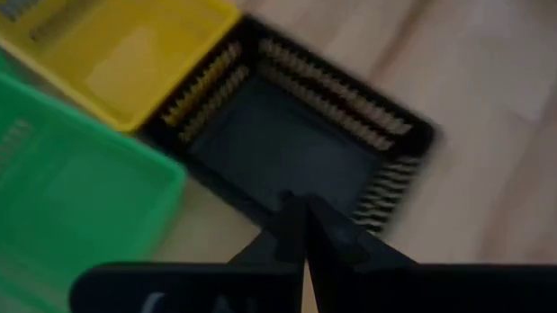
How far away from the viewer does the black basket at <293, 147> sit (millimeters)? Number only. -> 227
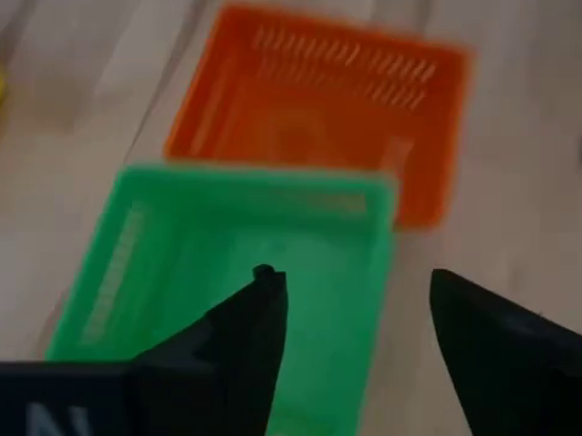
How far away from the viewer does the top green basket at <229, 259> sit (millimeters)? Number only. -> 249
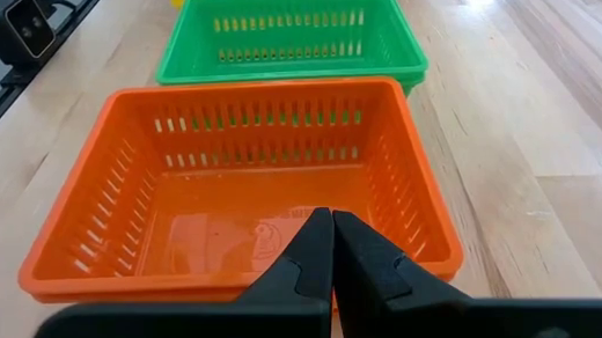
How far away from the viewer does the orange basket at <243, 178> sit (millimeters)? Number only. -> 238
